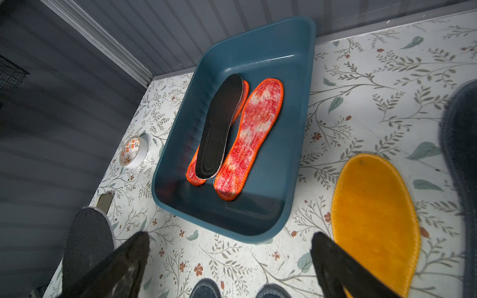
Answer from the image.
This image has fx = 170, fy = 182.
Would it be a mistake to describe the fuzzy orange-yellow insole at 375,224 as being to the left of the black insole at 226,99 in this photo? yes
Reading across the image the way English is read, which one comes earlier, the fuzzy orange-yellow insole at 375,224 or the black insole at 226,99? the black insole
